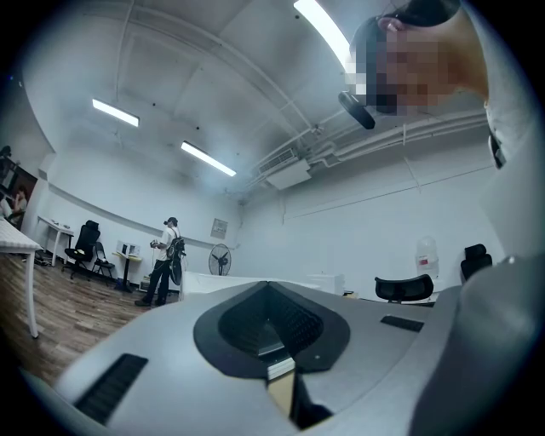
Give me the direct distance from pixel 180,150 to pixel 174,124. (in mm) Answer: Approximately 706 mm.
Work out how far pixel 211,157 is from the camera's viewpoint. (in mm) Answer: The camera is 2235 mm from pixel 211,157.
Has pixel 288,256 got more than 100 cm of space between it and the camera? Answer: yep
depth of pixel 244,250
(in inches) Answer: It's roughly 144.7 in from the lens.
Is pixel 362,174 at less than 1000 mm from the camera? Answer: nope
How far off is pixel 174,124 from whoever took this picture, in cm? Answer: Depth: 196.6 cm.
